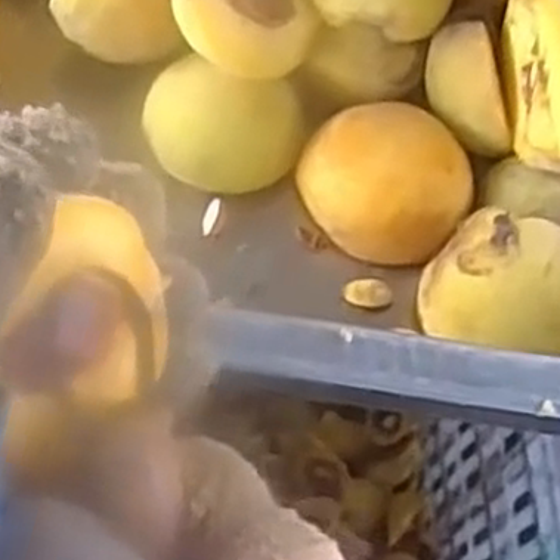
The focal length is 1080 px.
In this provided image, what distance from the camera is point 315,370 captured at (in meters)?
0.35

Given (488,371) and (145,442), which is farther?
(488,371)

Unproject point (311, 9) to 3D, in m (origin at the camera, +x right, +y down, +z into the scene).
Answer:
(0.012, -0.107, 0.420)

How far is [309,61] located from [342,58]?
1.3 cm

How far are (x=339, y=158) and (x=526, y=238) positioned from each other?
7.7 centimetres

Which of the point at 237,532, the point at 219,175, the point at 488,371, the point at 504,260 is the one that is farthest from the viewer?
the point at 219,175

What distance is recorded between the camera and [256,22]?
40.7 cm

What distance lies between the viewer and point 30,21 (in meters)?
0.49

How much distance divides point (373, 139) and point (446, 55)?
0.05 metres

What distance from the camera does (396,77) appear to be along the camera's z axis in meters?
0.44

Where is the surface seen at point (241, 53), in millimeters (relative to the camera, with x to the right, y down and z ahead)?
(-15, -87, 409)

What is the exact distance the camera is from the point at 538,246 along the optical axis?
1.274 ft

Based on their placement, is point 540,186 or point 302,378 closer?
point 302,378

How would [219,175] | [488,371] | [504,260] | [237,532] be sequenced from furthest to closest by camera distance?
[219,175], [504,260], [488,371], [237,532]

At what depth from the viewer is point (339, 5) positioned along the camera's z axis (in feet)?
1.33

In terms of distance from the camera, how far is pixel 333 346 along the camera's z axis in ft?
1.17

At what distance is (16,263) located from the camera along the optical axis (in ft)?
0.71

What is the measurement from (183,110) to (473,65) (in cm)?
11.5

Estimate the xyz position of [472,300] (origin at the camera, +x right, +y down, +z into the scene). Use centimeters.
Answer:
(6.8, 0.7, 39.1)

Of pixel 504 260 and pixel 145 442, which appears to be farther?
pixel 504 260

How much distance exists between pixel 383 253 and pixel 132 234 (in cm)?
17.7

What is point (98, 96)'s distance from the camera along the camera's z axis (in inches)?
19.53

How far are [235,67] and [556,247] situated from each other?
13.6 centimetres
